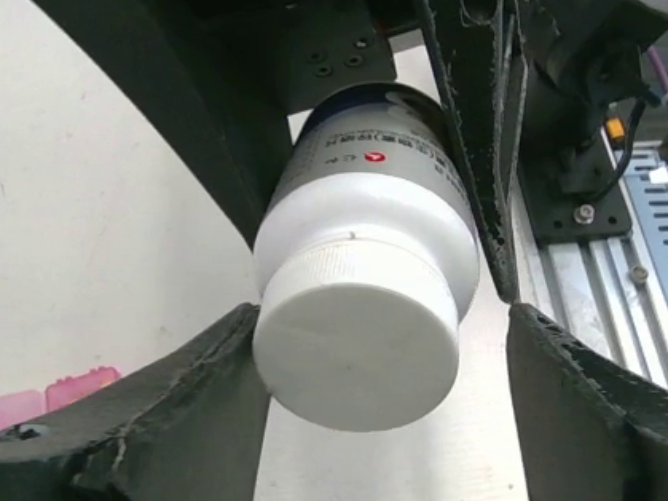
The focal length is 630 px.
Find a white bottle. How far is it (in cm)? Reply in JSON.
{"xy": [367, 252], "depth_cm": 11.5}
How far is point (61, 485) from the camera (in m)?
0.056
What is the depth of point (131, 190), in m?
0.424
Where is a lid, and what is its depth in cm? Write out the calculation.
Pixel: (356, 329)
Endpoints: (255, 335), (456, 335)
Span in pixels = 456 - 255 = 201 px
Physical span ~ 3.6 cm
Depth = focal length * physical span / span in pixels = 630 * 3.6 / 201 = 11.3 cm
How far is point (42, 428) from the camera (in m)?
0.076
